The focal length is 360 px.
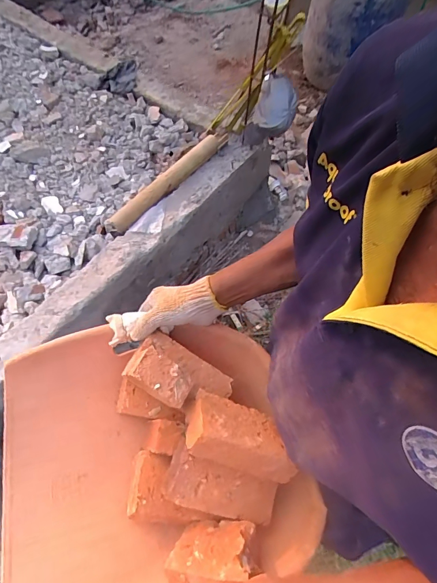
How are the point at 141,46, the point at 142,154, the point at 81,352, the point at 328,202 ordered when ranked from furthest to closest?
the point at 141,46
the point at 142,154
the point at 81,352
the point at 328,202

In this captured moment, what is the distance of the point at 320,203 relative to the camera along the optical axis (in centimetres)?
29.2

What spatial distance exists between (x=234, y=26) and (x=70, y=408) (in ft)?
8.106

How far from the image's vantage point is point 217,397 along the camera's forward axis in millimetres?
509

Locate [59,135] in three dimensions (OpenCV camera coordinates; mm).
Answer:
(-637, -623, 1457)

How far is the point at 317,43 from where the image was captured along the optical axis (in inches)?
66.54

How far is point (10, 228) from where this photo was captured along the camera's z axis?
1230mm

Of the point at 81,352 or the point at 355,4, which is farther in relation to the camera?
the point at 355,4

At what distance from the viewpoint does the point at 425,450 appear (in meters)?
0.200

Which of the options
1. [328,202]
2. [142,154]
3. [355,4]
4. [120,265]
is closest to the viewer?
[328,202]

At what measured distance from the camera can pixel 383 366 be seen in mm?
211

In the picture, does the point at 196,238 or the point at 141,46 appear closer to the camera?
the point at 196,238

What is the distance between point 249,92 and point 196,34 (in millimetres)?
1255

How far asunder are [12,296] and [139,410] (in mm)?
811

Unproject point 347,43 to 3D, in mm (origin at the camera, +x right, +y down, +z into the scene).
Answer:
(599, -1154, 1696)

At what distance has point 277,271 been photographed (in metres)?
0.499

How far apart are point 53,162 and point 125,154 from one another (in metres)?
0.278

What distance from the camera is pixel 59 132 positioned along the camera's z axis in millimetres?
1462

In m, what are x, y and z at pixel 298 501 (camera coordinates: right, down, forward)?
(0.113, 0.298, 0.517)

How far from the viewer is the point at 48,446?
20.22 inches

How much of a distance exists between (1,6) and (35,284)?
4.779 feet

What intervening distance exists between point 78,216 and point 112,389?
0.891m

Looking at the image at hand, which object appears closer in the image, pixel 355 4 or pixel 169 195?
pixel 169 195
